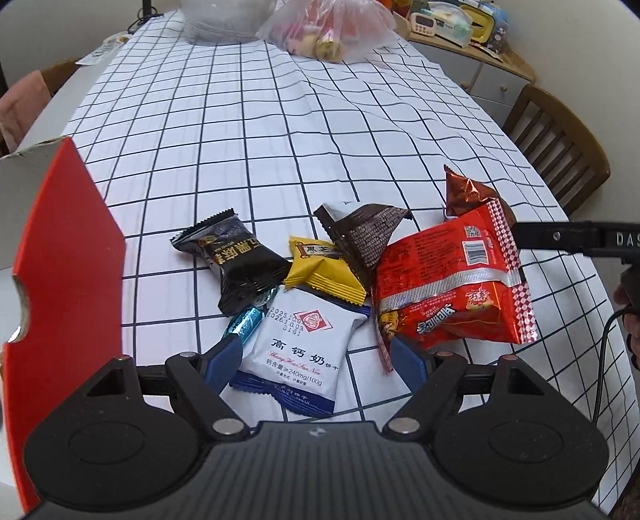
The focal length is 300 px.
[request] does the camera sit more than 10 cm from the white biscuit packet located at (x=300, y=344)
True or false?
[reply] true
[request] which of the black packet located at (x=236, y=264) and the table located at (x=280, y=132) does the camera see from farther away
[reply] the table
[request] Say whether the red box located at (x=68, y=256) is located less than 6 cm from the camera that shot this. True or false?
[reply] false
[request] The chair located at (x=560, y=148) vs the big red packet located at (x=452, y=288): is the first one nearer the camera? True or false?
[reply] false
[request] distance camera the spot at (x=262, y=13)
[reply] 40.6 cm
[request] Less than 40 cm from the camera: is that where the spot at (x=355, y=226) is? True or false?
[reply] true
